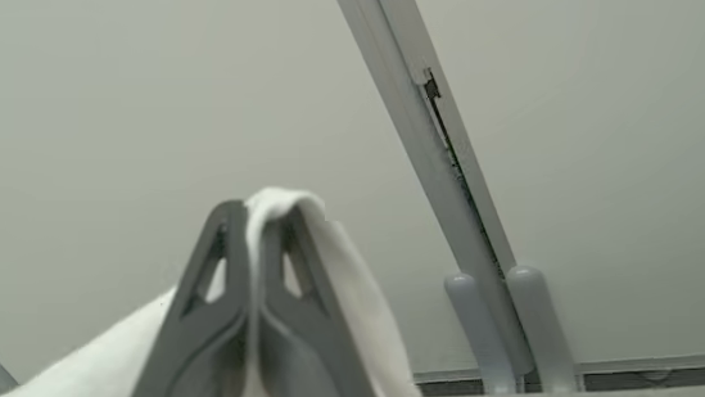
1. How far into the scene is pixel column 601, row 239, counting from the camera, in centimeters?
70.1 cm
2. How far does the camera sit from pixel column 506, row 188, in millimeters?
693 mm
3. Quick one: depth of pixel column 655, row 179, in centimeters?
64.5 cm
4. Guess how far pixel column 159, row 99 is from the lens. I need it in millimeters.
729 mm
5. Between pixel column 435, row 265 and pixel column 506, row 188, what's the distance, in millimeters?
134 mm
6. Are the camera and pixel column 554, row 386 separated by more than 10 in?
yes
